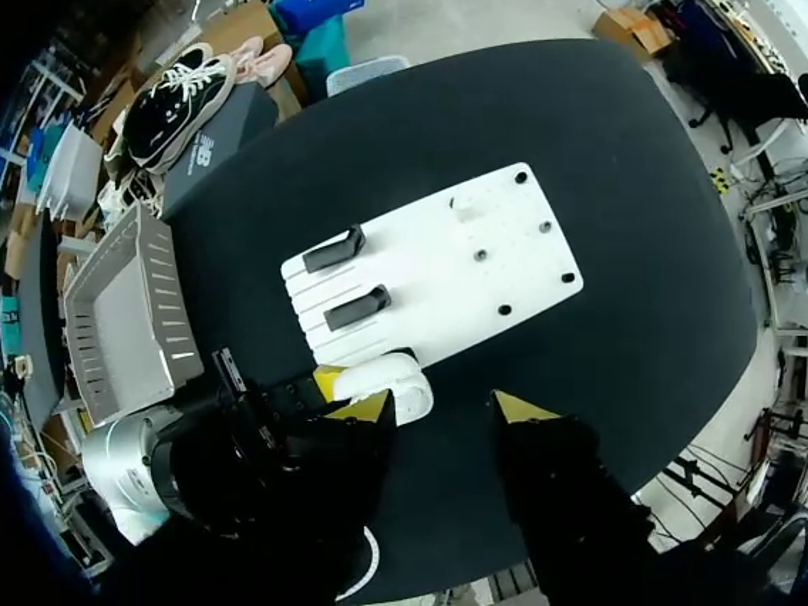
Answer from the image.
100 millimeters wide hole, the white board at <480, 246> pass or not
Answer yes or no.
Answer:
no
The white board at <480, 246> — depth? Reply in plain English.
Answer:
From where the picture was taken, the white board at <480, 246> is about 307 millimeters away.
